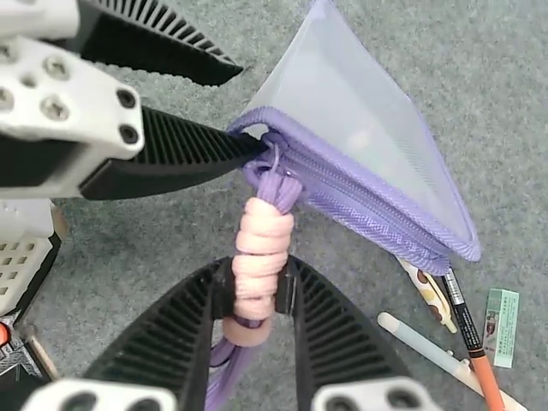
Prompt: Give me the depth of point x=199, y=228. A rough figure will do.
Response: Close to 29 cm.

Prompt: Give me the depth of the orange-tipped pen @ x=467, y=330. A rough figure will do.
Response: Close to 30 cm.

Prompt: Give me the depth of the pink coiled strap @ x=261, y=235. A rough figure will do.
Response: Close to 12 cm.

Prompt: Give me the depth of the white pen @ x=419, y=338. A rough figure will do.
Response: Close to 30 cm.

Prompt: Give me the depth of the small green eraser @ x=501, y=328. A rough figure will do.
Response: Close to 30 cm.

